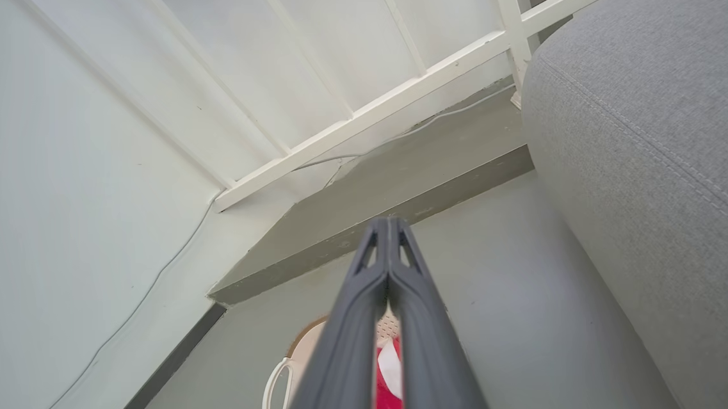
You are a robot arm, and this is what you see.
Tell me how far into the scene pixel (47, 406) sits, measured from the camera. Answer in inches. 27.4 in.
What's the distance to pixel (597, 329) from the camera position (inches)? 15.6 in.
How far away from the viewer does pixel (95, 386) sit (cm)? 75.7 cm.
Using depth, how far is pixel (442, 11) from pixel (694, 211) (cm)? 83.2 cm.
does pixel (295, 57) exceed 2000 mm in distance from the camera Nope.
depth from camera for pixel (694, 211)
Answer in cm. 17.4 cm.
